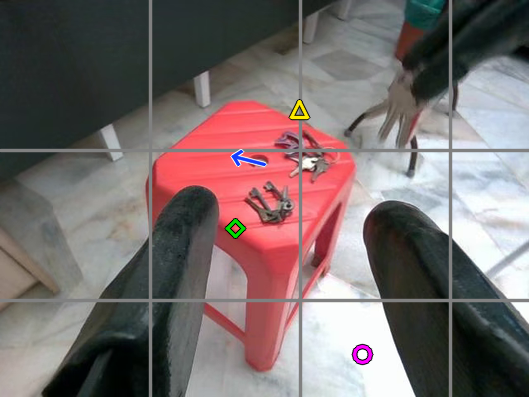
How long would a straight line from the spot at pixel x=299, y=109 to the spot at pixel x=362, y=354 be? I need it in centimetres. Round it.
roughly 93 cm
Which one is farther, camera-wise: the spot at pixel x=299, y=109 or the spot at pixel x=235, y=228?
the spot at pixel x=299, y=109
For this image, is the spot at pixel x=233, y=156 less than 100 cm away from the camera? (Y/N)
Y
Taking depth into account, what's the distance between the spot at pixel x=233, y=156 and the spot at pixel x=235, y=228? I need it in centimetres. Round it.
roughly 15 cm
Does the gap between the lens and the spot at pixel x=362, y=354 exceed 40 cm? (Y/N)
Y
